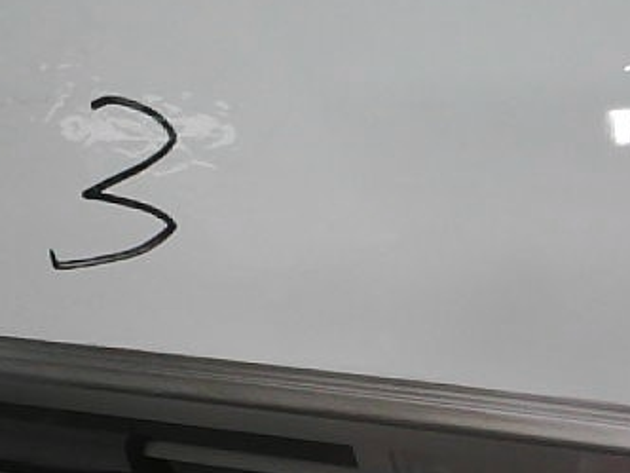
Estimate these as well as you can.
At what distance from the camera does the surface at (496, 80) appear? The surface at (496, 80) is at a depth of 35.7 cm.
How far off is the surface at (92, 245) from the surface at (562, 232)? As the crow flies, the surface at (562, 232) to the surface at (92, 245) is 21.3 cm.
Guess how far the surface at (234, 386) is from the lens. In this image, the depth of the surface at (234, 386) is roughly 41.5 cm.
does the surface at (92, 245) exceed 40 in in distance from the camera nope
